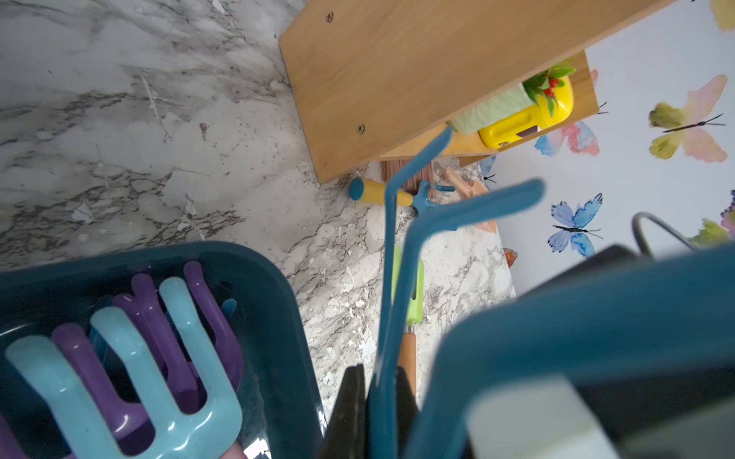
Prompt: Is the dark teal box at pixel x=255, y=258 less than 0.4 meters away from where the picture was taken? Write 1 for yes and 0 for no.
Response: 1

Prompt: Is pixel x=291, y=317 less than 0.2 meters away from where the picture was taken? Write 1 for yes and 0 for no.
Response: 1

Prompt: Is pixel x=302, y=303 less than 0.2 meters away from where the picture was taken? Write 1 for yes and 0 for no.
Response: 0

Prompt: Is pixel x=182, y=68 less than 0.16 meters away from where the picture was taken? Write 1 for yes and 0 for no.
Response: 0

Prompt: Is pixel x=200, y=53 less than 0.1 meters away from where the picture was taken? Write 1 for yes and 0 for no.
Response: 0

